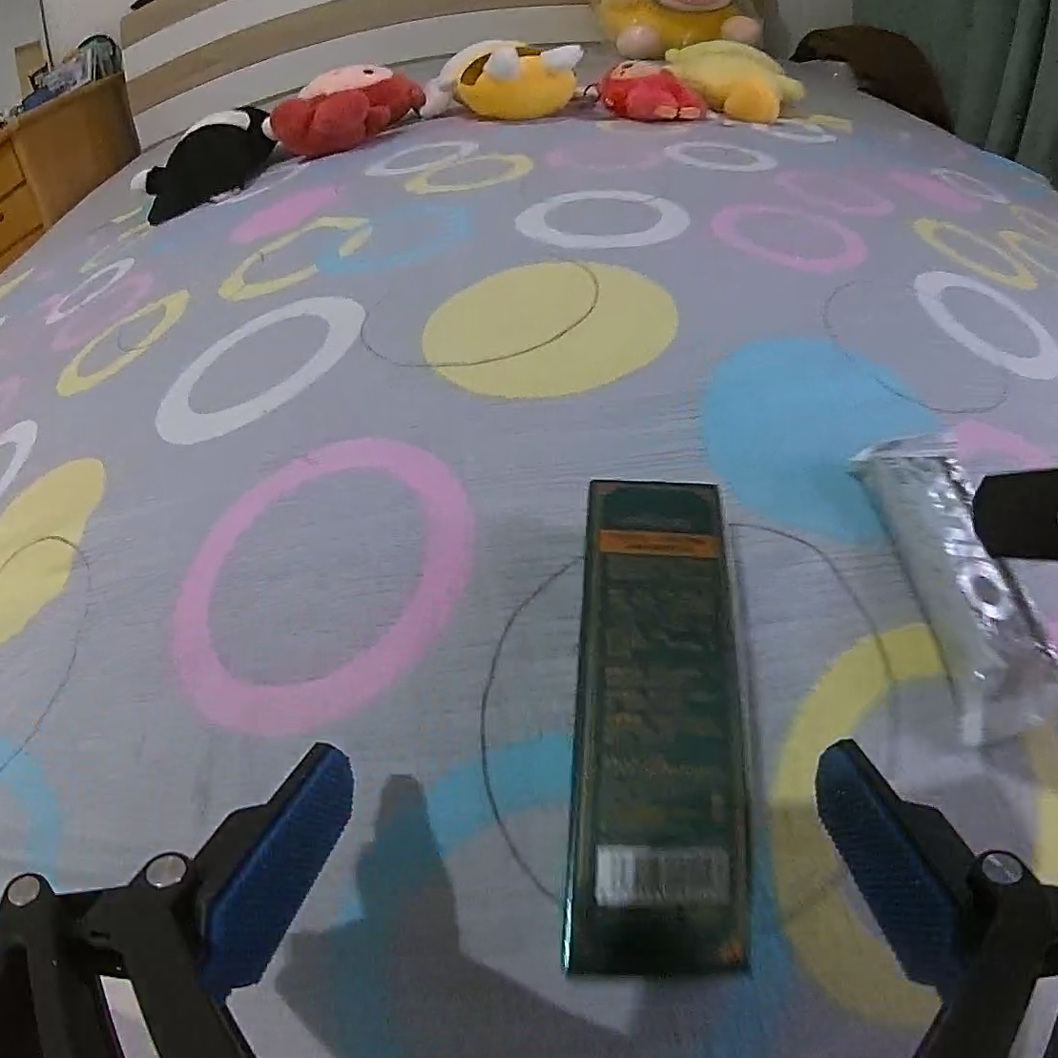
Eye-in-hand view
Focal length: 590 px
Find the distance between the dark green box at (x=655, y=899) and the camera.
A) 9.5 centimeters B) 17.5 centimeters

A) 9.5 centimeters

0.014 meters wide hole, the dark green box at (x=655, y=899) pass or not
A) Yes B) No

B) No

